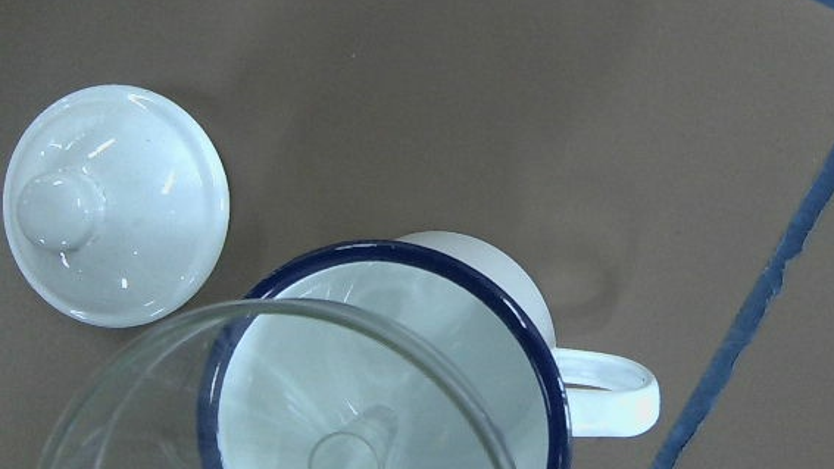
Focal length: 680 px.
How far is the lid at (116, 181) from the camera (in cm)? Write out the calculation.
True size ~ 10.6 cm
Opposite edges: (116, 86), (116, 325)
Size in the image = 325 - 86 = 239 px
Depth = focal length * true size / size in the image = 680 * 10.6 / 239 = 30.2 cm
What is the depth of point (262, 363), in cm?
20.1
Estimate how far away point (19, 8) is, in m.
0.320
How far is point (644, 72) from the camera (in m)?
0.279
